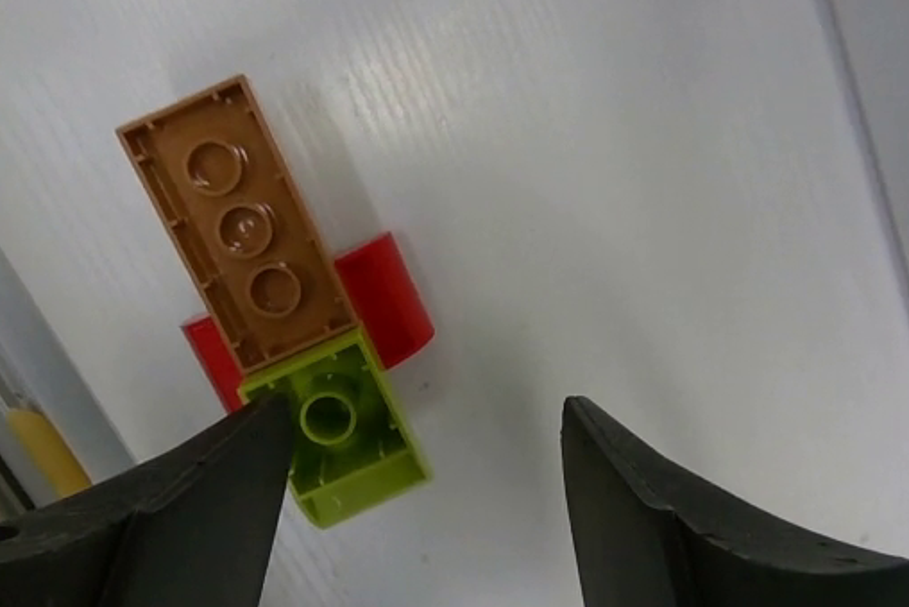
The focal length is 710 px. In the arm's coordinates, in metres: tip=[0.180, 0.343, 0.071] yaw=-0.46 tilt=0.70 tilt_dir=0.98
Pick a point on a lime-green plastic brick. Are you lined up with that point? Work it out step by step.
Lime-green plastic brick: at (346, 436)
Spot straight below the gripper: (414, 367)
Error right in the image ≈ -0.018 m
Error up in the image ≈ -0.011 m
Image right, in the arm's axes = (cos(yaw), sin(yaw)) = (cos(-0.46), sin(-0.46)) = (0.896, -0.444)
Image up, in the arm's axes = (-sin(yaw), cos(yaw)) = (0.444, 0.896)
Move = error right × image right + error up × image up = -0.018 × (0.896, -0.444) + (-0.011) × (0.444, 0.896) = (-0.021, -0.002) m
Goal = tip + move = (0.180, 0.343) + (-0.021, -0.002) = (0.159, 0.341) m
Length of the move = √((-0.021)² + (-0.002)²) = 0.021 m
Lined up (within 0.02 m)? 0.021 ≥ 0.02, so no
